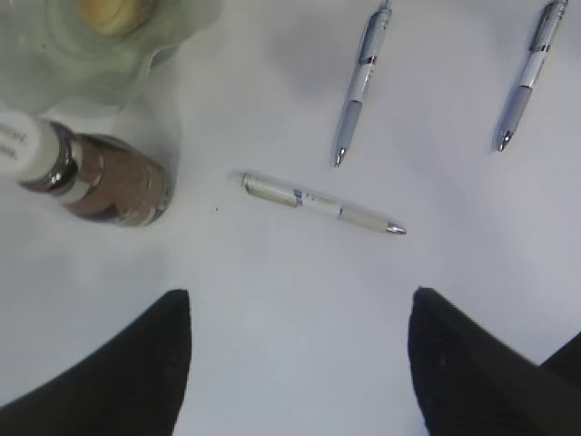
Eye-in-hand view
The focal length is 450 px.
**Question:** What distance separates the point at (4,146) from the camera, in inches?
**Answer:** 8.3 inches

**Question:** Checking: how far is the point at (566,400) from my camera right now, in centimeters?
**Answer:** 7.0 centimeters

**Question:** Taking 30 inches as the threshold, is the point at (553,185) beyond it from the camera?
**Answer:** Nope

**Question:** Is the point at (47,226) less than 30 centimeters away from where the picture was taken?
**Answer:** Nope

